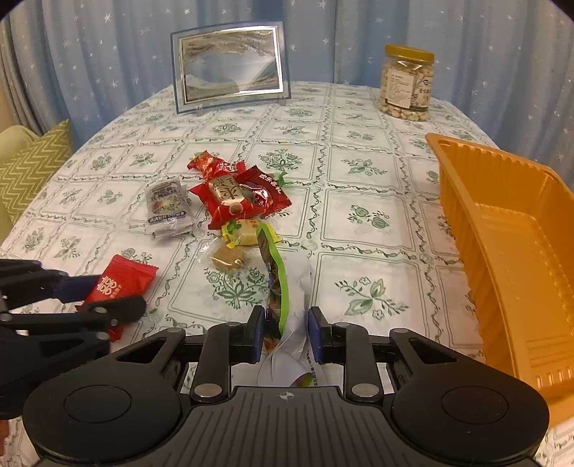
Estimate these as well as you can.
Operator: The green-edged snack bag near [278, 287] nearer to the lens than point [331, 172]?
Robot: Yep.
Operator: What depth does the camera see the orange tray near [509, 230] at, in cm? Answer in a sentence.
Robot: The orange tray near [509, 230] appears at a camera distance of 22.3 centimeters.
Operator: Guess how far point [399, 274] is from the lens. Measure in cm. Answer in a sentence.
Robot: In camera coordinates, point [399, 274] has a depth of 19.5 centimeters.
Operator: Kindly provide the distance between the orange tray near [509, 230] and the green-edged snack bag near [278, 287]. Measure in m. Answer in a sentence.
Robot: Measured point to point, the orange tray near [509, 230] and the green-edged snack bag near [278, 287] are 0.271 meters apart.
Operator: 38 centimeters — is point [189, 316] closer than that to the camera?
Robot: Yep.
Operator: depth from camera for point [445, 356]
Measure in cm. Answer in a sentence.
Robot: Point [445, 356] has a depth from the camera of 6.7 centimeters.
